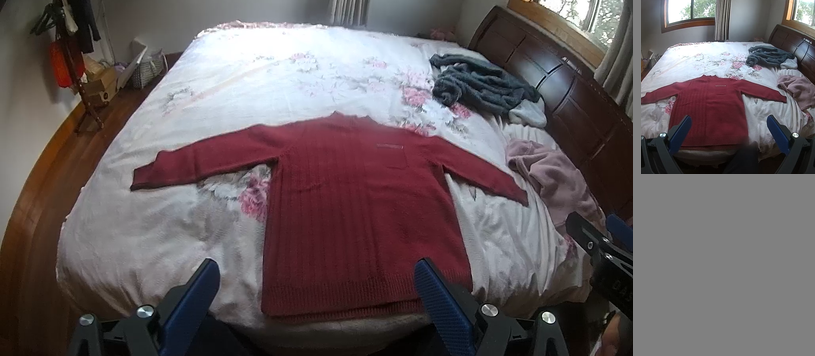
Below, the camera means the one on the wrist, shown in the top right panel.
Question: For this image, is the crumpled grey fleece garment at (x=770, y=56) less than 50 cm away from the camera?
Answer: no

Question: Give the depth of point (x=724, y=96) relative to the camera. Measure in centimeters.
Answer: That's 63.8 cm.

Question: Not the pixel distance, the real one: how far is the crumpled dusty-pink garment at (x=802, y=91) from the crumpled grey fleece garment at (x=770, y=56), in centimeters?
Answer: 58.6 cm

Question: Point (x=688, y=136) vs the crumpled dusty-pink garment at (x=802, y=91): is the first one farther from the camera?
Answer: no

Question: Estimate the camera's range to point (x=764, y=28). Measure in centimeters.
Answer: Looks like 184.4 cm.

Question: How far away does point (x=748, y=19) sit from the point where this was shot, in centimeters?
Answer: Depth: 166.7 cm.

